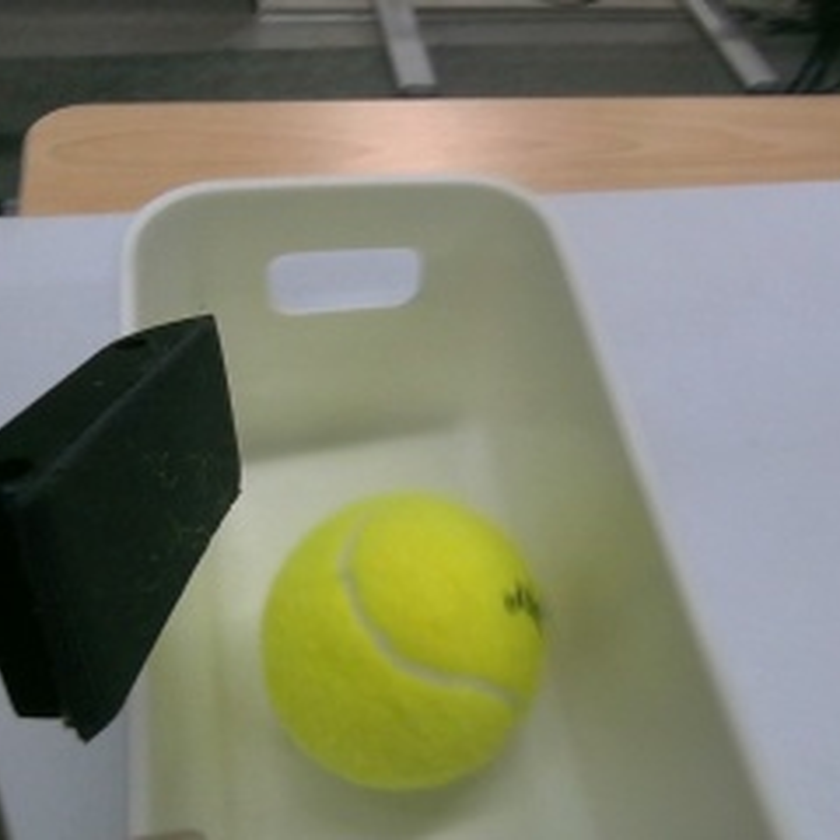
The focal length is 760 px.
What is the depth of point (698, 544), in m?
0.251
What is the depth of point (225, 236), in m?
0.185
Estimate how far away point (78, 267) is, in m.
0.277
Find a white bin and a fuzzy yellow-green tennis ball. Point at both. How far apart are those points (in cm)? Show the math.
White bin: at (428, 390), depth ≈ 23.9 cm
Fuzzy yellow-green tennis ball: at (400, 635), depth ≈ 15.9 cm
Gap across the image ≈ 5.5 cm
Depth gap = 23.9 - 15.9 = 8.0 cm
Straight-line distance = sqrt(gap across the image^2 + depth gap^2) = sqrt(5.5^2 + 8.0^2) = 9.7 cm
